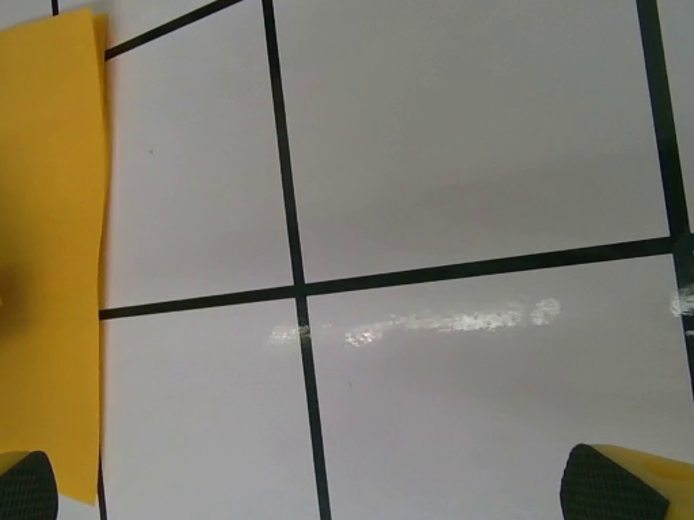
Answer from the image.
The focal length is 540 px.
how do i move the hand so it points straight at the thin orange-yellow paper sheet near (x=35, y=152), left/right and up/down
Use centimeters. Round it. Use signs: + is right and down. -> (-11, -2)
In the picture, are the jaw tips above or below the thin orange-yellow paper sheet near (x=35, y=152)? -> below
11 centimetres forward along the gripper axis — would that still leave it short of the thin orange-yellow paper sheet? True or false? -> true
